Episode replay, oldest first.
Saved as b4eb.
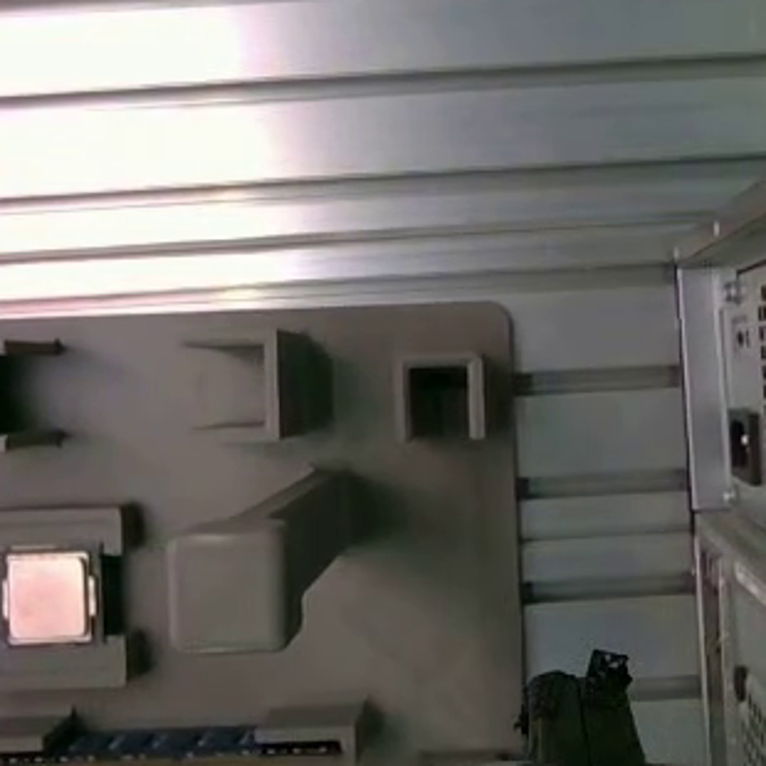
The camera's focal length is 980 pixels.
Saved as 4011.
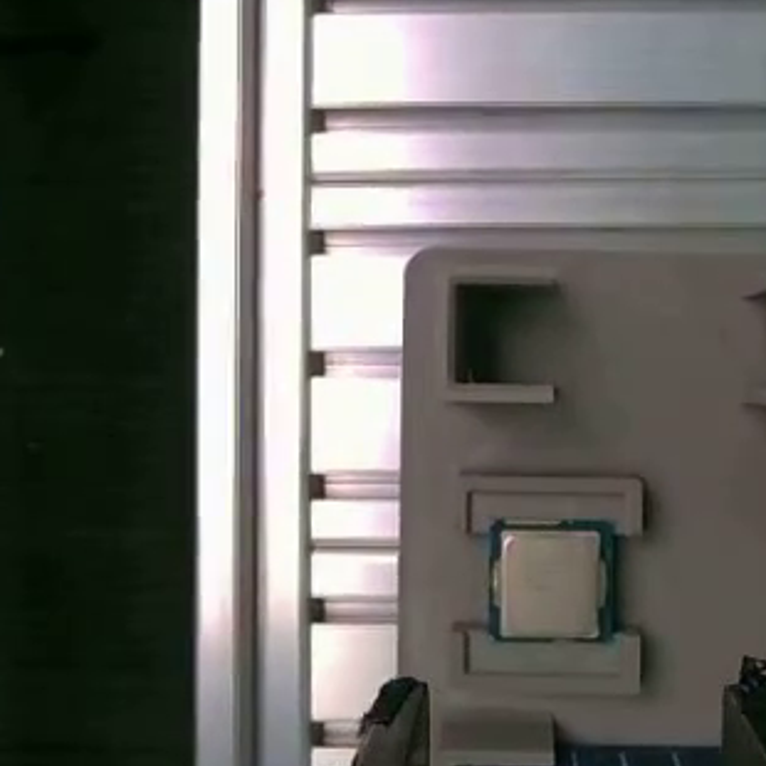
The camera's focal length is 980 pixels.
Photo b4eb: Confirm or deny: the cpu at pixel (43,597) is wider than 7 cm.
no

